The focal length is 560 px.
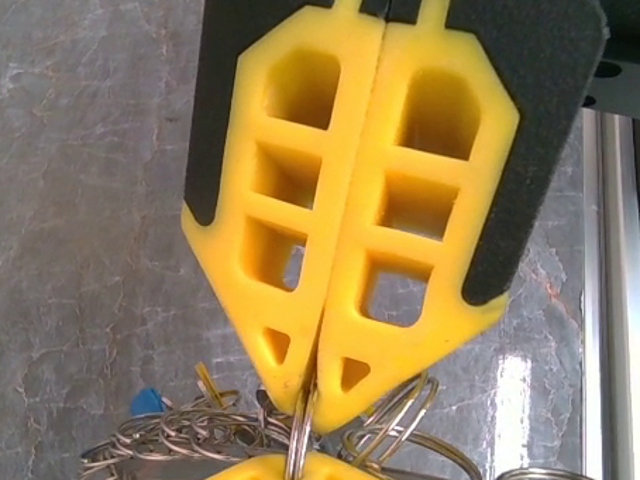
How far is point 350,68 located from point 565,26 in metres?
0.03

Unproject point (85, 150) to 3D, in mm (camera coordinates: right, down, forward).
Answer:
(-128, -49, 296)

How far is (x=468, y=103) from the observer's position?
7.8cm

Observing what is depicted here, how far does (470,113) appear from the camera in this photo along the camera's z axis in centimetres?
8.0

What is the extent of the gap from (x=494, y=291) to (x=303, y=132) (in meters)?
0.04

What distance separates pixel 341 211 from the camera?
3.21 inches

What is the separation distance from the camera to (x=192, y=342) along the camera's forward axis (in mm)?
245

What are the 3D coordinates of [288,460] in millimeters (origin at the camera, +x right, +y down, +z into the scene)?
(-5, 34, 82)

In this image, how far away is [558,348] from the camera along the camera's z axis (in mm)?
262

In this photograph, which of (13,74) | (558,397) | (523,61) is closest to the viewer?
(523,61)

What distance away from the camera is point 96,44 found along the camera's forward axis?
1.116 feet

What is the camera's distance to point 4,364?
23.1 centimetres

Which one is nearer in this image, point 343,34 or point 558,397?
point 343,34

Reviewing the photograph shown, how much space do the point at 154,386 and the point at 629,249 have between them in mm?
247

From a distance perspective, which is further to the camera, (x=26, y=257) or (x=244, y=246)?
(x=26, y=257)

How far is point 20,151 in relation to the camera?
29.2 centimetres

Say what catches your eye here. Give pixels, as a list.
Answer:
- keyring [299, 441]

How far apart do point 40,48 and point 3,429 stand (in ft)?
0.76
